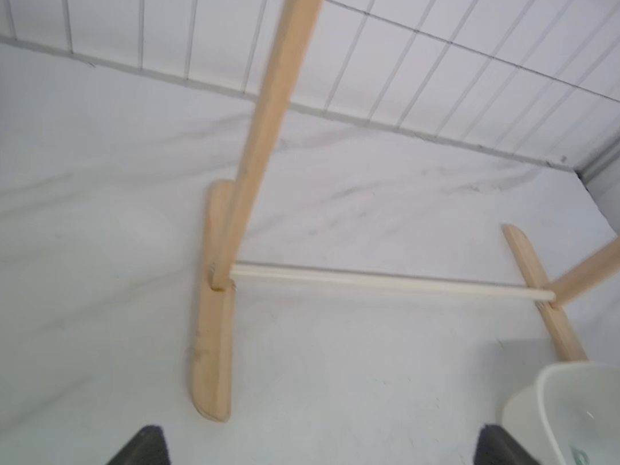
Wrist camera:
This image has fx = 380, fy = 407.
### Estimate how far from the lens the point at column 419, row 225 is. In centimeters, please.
49 centimeters

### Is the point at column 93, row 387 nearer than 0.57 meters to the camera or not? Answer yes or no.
Yes

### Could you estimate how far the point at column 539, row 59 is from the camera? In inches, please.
22 inches

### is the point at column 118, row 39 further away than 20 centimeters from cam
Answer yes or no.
Yes

